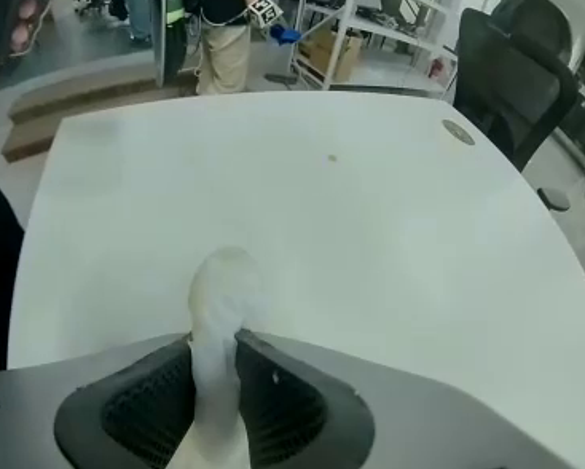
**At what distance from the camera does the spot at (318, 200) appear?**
181 millimeters

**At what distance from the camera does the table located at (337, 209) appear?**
182 millimeters

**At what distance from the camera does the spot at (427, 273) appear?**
174 millimeters

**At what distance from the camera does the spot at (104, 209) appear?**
127 millimeters

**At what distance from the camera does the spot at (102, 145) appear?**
155 millimeters

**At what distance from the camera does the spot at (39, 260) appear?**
95 millimeters

